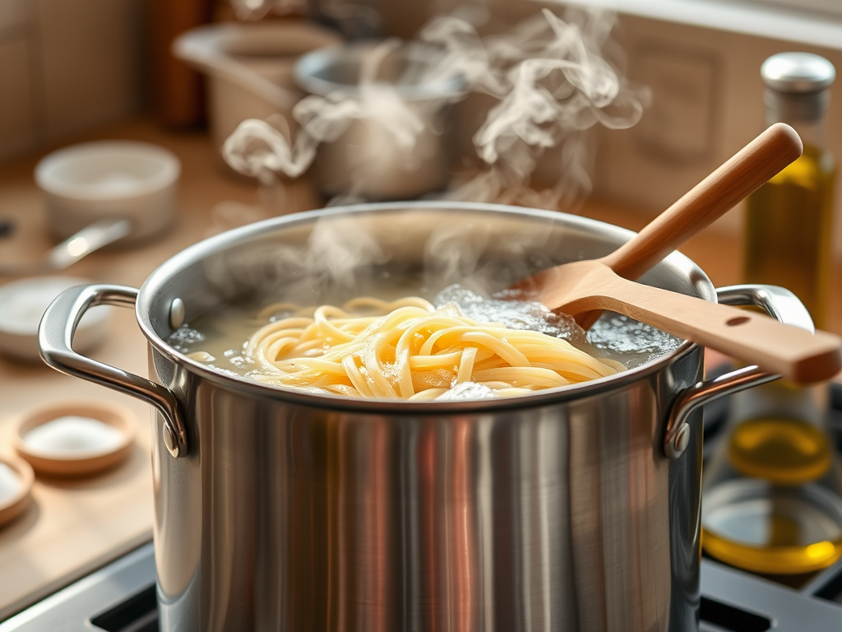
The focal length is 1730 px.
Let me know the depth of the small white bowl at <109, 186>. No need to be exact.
Around 1.34 m
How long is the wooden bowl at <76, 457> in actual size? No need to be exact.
Around 0.07 m
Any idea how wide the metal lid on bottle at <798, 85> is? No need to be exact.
Around 0.04 m
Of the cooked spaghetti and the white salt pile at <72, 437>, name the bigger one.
The cooked spaghetti
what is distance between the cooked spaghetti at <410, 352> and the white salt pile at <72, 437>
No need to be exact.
Around 0.30 m
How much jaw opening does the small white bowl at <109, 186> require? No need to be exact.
Around 0.10 m
